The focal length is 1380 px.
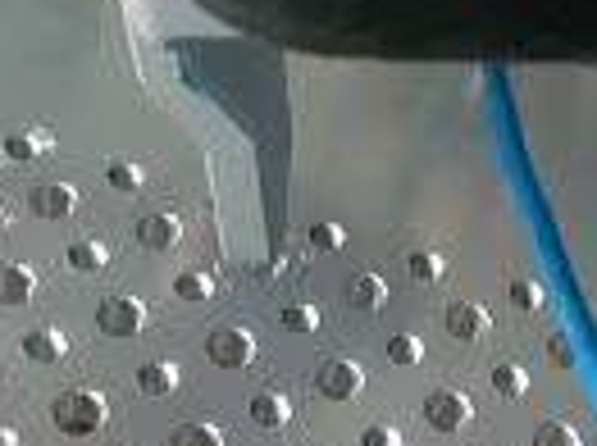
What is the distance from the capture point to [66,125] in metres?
0.28

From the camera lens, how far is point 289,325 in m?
0.26

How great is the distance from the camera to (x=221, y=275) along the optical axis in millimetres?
261

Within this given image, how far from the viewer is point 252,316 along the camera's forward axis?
257mm

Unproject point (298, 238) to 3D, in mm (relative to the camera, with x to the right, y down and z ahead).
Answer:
(0, 3, 269)

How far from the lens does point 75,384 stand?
0.797 feet

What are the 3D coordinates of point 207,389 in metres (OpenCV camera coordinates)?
(-0.016, 0.029, 0.246)

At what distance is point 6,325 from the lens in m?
0.25

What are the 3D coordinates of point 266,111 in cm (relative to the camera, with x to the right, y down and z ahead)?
(-0.4, -1.3, 16.4)

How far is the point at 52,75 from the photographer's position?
0.931 ft

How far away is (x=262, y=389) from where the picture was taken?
0.25m

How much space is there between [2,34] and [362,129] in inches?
3.00

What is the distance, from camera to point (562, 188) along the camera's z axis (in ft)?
0.94

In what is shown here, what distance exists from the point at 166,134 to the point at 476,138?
2.57 inches
